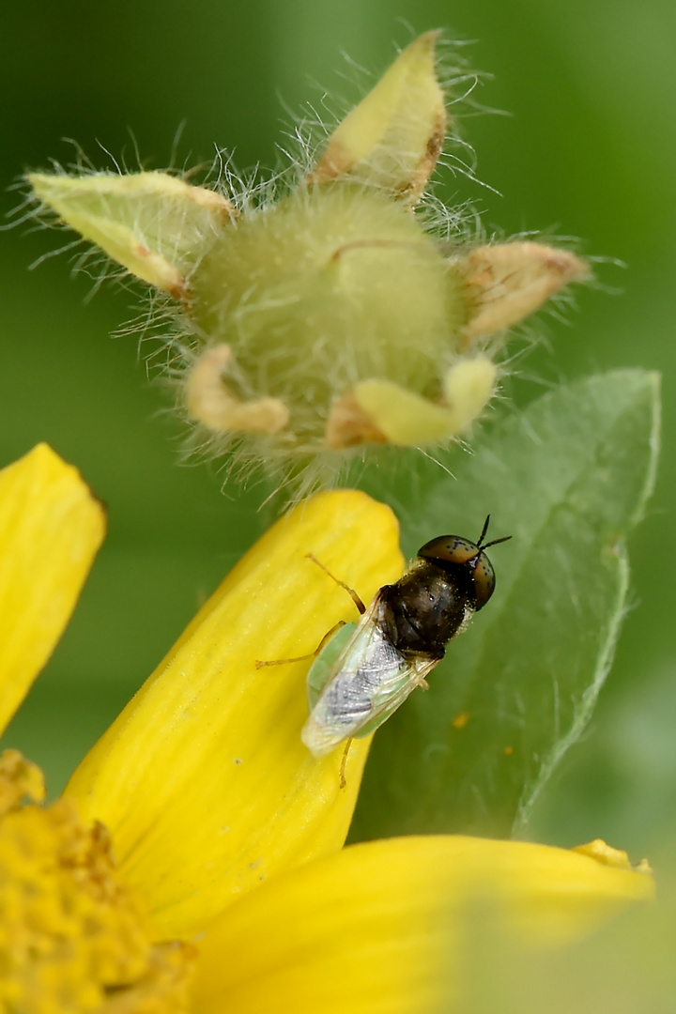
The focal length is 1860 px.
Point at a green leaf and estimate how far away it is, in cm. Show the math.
Pixel: (530, 609)
Edge pixels: (436, 828), (610, 375)
Apparent span = √((610 − 436)² + (828 − 375)²) = 485 px
Actual span ≈ 1.2 cm
Distance from the camera = focal length × actual span ÷ apparent span = 1860 × 1.2 ÷ 485 = 4.6 cm
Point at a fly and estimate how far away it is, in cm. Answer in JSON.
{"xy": [394, 641], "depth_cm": 5.0}
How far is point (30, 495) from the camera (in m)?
0.045
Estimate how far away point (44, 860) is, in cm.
4.3
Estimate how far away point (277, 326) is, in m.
0.042
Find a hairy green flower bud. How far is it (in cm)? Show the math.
Pixel: (326, 288)
Edge pixels: (38, 194), (581, 276)
Apparent span = √((581 − 38)² + (276 − 194)²) = 549 px
Actual span ≈ 1.2 cm
Distance from the camera = focal length × actual span ÷ apparent span = 1860 × 1.2 ÷ 549 = 4.1 cm
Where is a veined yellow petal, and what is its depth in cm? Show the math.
Pixel: (239, 725)
Edge pixels: (151, 916), (348, 491)
Apparent span = √((348 − 151)² + (916 − 491)²) = 468 px
Actual span ≈ 1.1 cm
Distance from the camera = focal length × actual span ÷ apparent span = 1860 × 1.1 ÷ 468 = 4.4 cm
